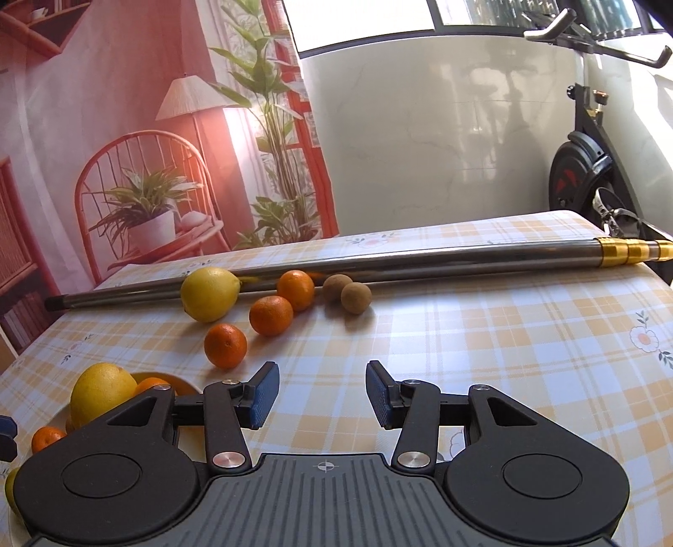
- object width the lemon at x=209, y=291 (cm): 5.9
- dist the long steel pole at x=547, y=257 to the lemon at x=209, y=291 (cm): 32.7
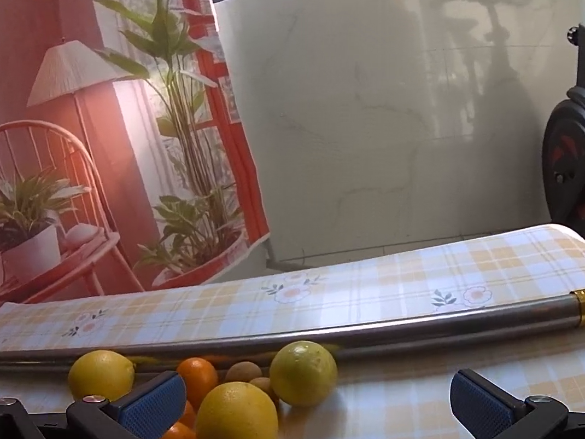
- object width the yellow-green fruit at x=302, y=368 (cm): 4.7
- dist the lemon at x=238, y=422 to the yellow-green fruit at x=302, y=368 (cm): 6.1
